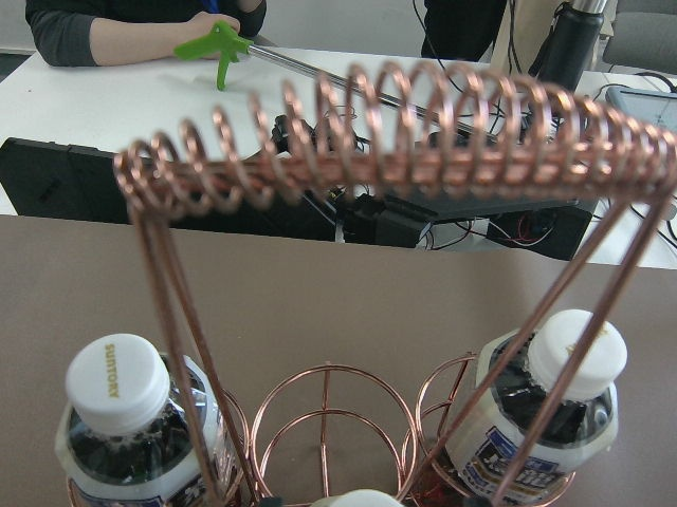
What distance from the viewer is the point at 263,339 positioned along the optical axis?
428mm

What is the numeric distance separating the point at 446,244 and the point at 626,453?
0.31 m

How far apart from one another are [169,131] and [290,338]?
1.722 feet

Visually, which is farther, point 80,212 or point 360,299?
point 80,212

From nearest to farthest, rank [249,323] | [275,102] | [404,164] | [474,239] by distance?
1. [404,164]
2. [249,323]
3. [474,239]
4. [275,102]

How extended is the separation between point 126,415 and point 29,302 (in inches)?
13.76

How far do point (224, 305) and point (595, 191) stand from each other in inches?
15.78

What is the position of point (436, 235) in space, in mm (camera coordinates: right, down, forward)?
(126, -27, 636)

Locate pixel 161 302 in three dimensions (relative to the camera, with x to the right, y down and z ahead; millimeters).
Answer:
(-37, 10, 101)

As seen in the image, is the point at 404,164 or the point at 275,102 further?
the point at 275,102

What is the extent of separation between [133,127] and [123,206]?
31.2cm

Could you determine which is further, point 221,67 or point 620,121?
point 221,67

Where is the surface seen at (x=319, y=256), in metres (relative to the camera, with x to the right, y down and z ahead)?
(-0.019, 0.000, 0.499)

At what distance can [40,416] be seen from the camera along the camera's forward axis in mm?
370

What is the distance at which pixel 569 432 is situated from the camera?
0.20m

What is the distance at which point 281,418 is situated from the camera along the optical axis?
380 millimetres

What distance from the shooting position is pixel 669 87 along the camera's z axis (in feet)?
3.31

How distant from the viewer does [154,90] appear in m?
0.90

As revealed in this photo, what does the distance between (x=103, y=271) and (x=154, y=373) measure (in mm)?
345

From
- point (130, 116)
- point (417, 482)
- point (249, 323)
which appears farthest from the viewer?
point (130, 116)

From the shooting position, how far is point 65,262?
475 mm

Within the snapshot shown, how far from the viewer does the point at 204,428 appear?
19.2 cm

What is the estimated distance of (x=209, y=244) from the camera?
1.646 ft
